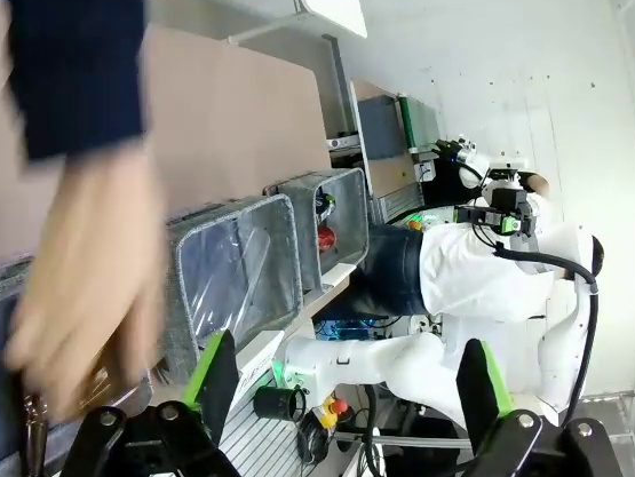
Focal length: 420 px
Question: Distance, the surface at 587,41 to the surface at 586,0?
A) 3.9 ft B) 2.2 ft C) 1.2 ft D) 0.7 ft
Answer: C)

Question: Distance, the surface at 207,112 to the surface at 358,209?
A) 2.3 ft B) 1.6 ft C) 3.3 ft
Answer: B)

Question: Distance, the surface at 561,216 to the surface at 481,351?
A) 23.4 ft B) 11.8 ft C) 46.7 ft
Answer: B)

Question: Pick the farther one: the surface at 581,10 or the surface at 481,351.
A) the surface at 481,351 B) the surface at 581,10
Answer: B)

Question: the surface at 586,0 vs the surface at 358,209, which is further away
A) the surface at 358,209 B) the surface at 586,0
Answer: B)

